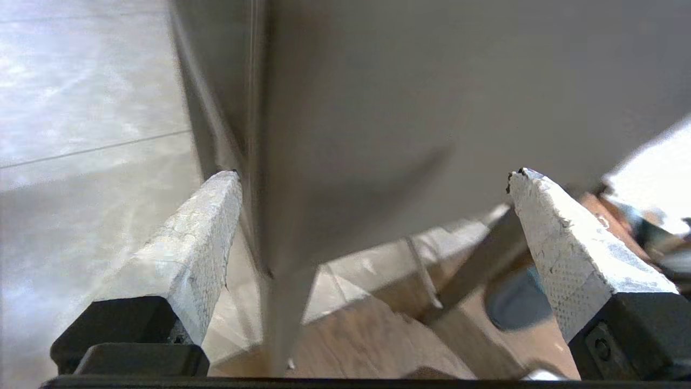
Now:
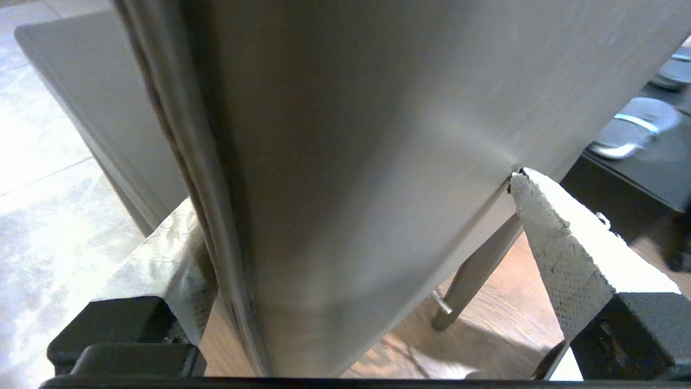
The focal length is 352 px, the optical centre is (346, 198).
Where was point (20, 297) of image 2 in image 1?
[90, 258]
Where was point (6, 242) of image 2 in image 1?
[90, 193]
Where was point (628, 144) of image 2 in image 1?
out of view
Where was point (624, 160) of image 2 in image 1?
out of view
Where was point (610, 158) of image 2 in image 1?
out of view
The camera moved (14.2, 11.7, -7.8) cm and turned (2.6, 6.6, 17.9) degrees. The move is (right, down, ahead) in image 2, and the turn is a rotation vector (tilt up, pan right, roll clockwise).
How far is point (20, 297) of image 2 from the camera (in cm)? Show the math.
In image 1: (90, 258)
Lens distortion: small
Without the rotation = (90, 258) rotated by (-2.6, -6.6, -17.9) degrees = (56, 372)
Parallax in y = 372 − 297 = 75 px
Pixels from centre = 372 − 198 = 174 px
Depth = (focal length × move down − pixels from centre × move ahead) / parallax = (352 × 11.7 − 174 × (-7.8)) / 75 = (4118.4 − (-1357.2)) / 75 = 5475.6 / 75 = 73.0 cm
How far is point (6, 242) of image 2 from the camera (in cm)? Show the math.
In image 1: (90, 193)
Lens distortion: small
Without the rotation = (90, 193) rotated by (-2.6, -6.6, -17.9) degrees = (36, 303)
Parallax in y = 303 − 242 = 61 px
Pixels from centre = 303 − 198 = 105 px
Depth = (focal length × move down − pixels from centre × move ahead) / parallax = (352 × 11.7 − 105 × (-7.8)) / 61 = (4118.4 − (-819)) / 61 = 4937.4 / 61 = 80.9 cm
